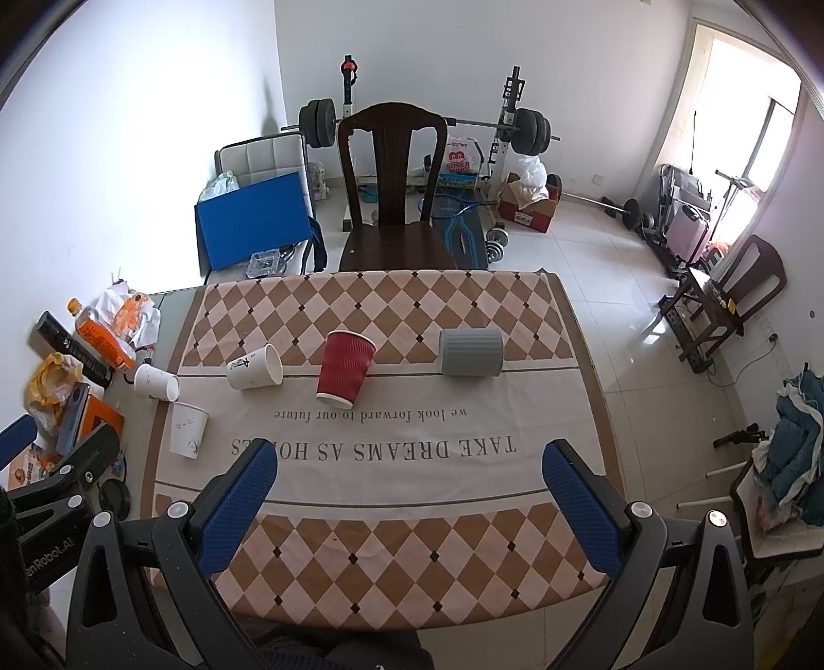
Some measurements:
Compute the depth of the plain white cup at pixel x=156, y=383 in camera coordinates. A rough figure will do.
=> 46 centimeters.
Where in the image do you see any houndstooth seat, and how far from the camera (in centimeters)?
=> This photo doesn't show any houndstooth seat.
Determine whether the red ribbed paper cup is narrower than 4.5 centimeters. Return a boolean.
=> False
